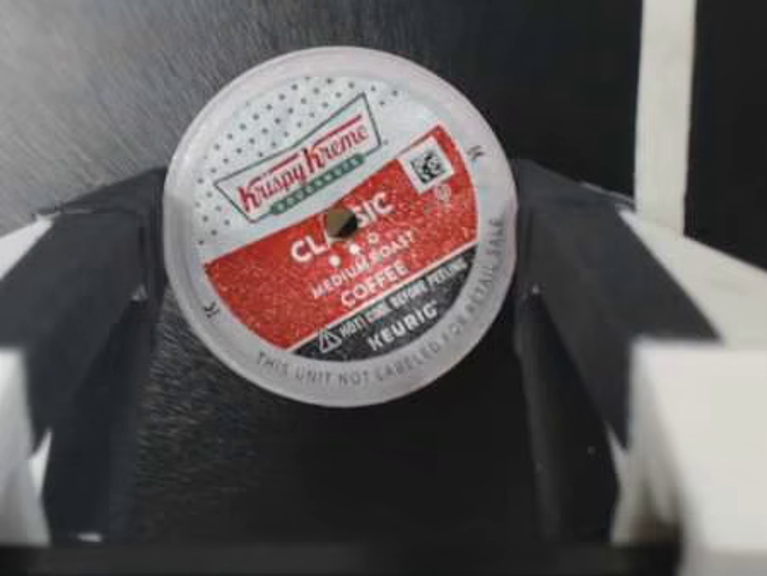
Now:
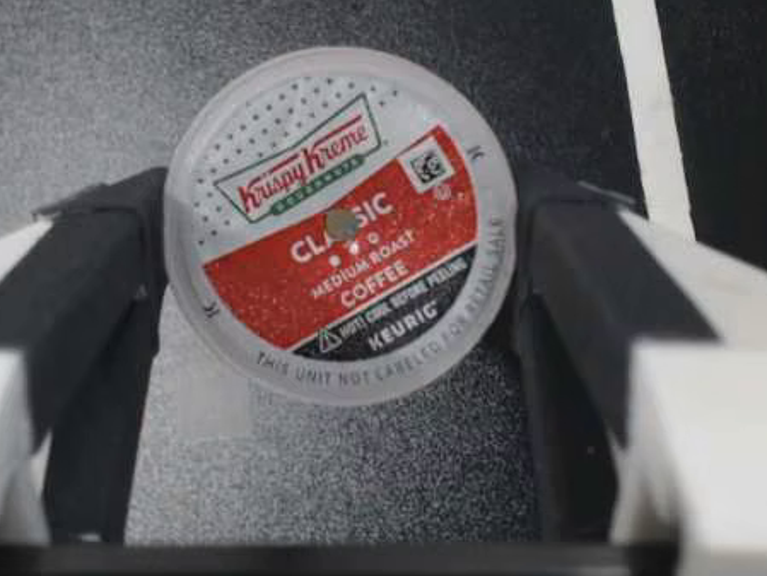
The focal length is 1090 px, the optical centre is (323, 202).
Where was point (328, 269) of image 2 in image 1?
moved
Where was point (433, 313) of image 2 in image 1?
moved
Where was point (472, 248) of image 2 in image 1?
moved
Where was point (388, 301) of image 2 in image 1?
moved
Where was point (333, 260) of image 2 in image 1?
moved
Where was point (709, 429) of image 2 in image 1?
on the gripper
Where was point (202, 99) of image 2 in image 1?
out of view
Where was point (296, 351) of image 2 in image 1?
moved
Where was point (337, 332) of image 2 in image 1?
moved
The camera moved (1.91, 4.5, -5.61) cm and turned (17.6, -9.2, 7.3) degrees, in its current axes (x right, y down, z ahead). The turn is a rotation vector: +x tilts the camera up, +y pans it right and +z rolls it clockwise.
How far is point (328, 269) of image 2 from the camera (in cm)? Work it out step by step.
Match in image 1: it moved, so can't triangulate
Depth by eye: about 12.1 cm
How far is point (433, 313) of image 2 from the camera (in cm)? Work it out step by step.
Match in image 1: it moved, so can't triangulate
Depth by eye: about 12.1 cm
